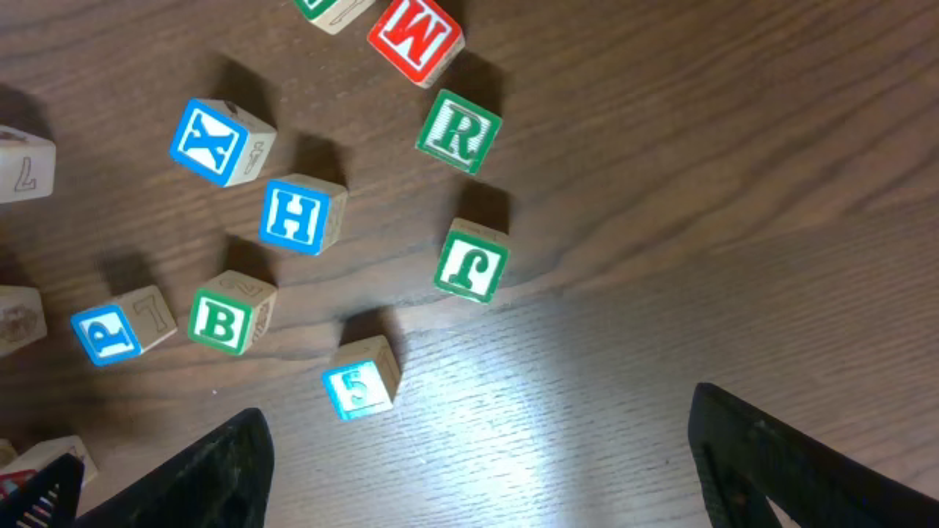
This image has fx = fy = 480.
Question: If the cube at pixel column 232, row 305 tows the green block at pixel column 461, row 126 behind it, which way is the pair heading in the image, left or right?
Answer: left

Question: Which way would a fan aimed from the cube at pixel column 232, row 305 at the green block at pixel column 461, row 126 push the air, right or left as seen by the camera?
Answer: right

